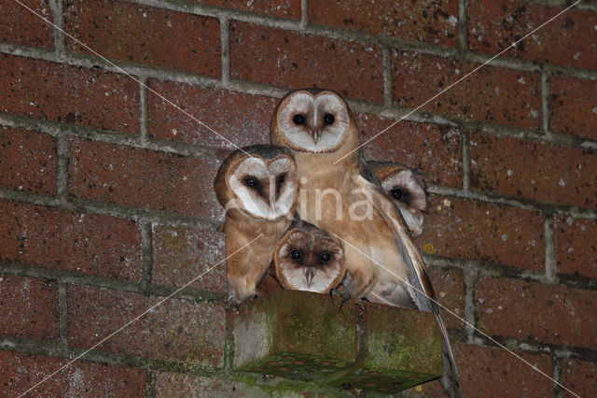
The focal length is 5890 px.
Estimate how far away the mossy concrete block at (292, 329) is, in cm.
720.6
